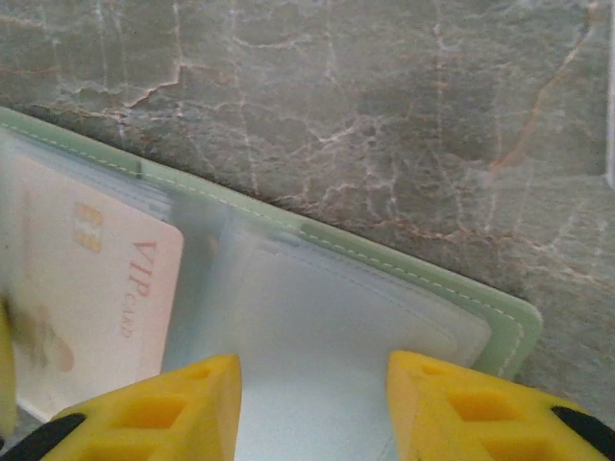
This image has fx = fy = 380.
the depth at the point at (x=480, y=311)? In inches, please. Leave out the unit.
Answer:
3.4
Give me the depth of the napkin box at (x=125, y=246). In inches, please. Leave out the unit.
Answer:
Not in this picture
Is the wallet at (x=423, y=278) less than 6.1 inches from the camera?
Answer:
Yes
